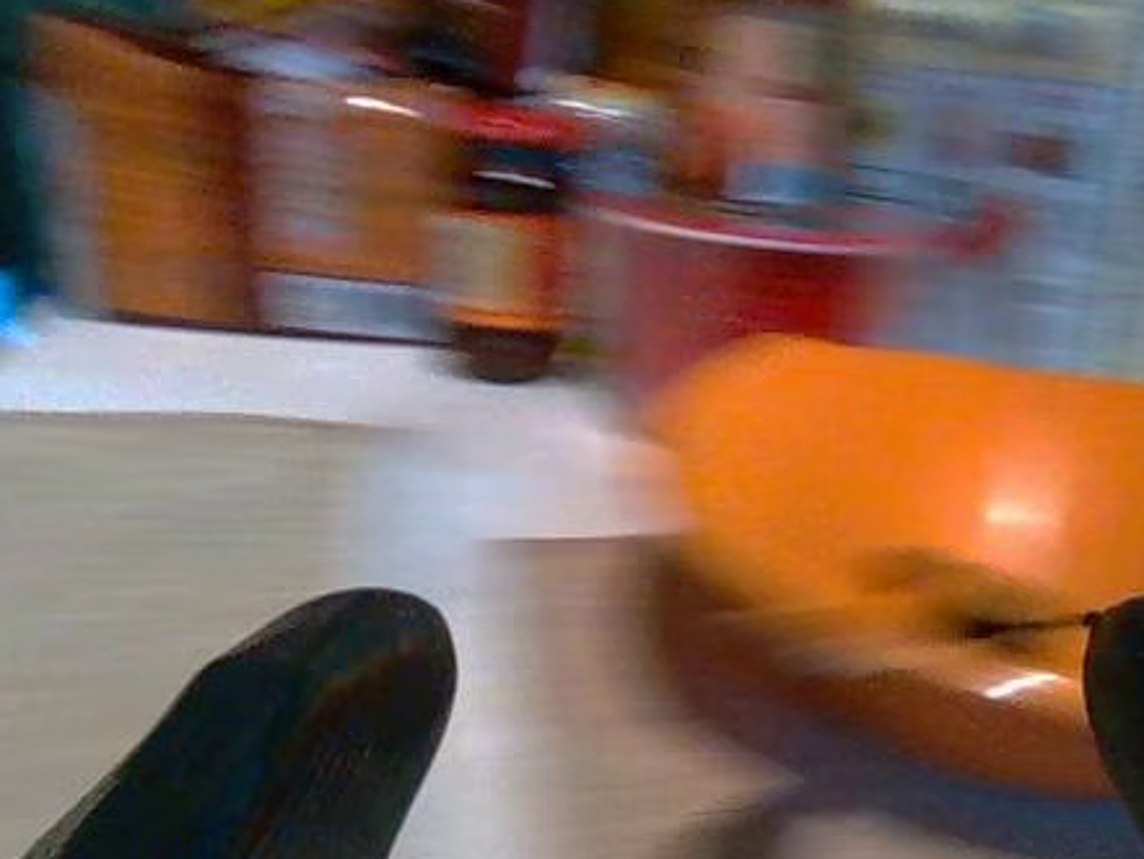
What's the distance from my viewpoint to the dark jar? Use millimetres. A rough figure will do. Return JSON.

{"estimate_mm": 448}

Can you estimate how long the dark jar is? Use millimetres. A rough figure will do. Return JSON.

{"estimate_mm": 115}

